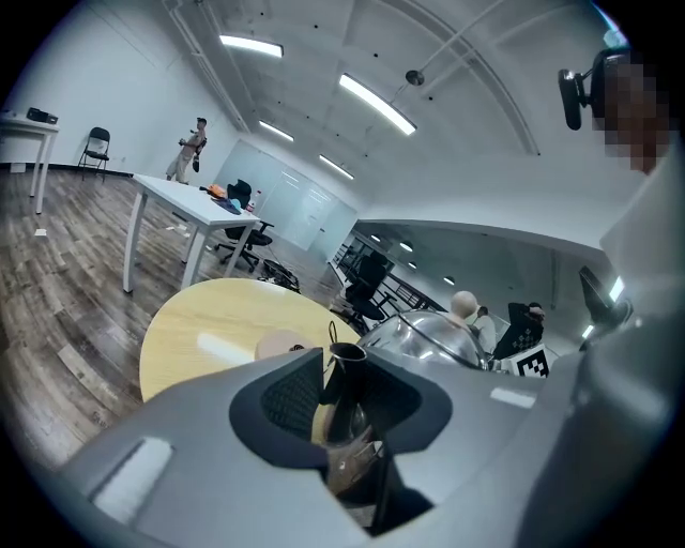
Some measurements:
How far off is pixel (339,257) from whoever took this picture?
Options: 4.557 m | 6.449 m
6.449 m
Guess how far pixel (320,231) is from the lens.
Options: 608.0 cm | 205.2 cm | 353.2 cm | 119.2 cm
608.0 cm
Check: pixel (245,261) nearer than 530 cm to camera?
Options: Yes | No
Yes
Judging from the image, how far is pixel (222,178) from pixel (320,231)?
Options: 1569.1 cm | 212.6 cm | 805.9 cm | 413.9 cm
413.9 cm
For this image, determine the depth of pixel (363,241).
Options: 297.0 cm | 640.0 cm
640.0 cm
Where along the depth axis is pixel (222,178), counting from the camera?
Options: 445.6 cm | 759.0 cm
445.6 cm
